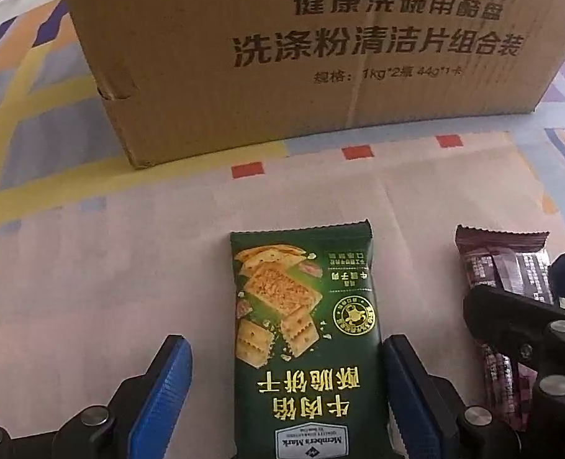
The spot at pixel (15,164) is how far from the camera? No need to be exact.
=> 18cm.
please estimate depth for the spot at pixel (99,400)
No need to be exact.
=> About 11cm.
How far back from the lens is the spot at pixel (505,262)? No need to be exact.
=> 13cm, roughly.
The spot at pixel (8,172) and the spot at pixel (382,300): which of them is farther from the lens?
=> The spot at pixel (8,172), I'd say.
What's the depth of the spot at pixel (524,258) in this frame? No need to be exact.
=> Depth: 13cm.
What distance is there between the spot at pixel (99,400) and the spot at pixel (505,262)? No need to be exact.
=> Estimated: 16cm.
